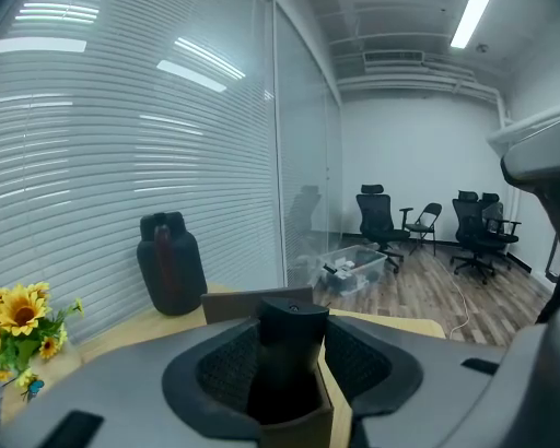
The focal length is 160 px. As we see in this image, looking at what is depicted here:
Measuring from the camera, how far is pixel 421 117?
199.1 centimetres

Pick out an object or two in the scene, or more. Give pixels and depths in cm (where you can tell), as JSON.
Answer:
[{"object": "small brown holder", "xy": [294, 439]}, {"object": "dark remote control", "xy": [292, 336], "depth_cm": 8.2}]

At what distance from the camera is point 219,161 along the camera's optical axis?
1.834 ft

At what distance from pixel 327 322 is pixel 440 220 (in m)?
3.426

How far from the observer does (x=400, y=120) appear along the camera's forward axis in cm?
217.4

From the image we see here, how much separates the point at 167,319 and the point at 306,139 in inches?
53.41

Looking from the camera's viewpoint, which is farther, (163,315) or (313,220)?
(313,220)

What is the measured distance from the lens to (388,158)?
7.867 ft

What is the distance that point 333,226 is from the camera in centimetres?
219.1

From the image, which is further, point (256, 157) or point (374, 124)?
point (374, 124)

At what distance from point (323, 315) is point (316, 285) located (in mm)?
1652

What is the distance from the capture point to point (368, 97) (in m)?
2.349

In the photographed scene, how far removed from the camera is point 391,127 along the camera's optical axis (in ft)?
7.472

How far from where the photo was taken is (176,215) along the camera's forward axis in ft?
1.064

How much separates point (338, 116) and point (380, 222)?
1.836 metres

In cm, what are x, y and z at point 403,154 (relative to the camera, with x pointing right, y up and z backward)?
(204.8, 121.7, -227.3)

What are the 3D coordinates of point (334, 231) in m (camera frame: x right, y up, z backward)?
(0.763, -0.097, -2.250)

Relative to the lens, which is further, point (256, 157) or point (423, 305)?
point (423, 305)
